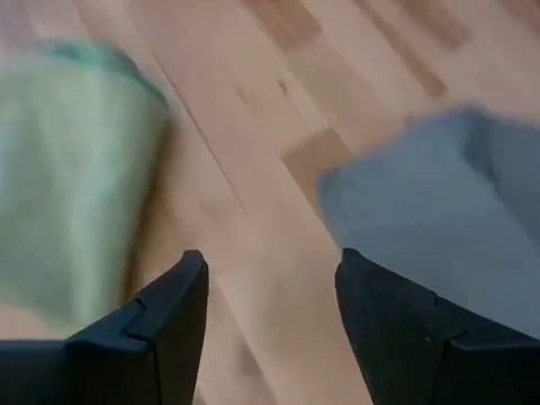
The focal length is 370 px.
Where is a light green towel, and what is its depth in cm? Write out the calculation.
Pixel: (54, 214)
Edge pixels: (16, 305), (89, 41)
Size in the image = √((89 - 16)² + (305 - 41)²) = 274 px
Real size ≈ 19.4 cm
Distance = focal length · real size / size in the image = 370 · 19.4 / 274 = 26.2 cm
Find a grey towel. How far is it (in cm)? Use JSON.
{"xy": [483, 225], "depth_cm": 20.3}
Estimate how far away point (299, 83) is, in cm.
29.4
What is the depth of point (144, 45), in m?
0.332
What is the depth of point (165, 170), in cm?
29.5
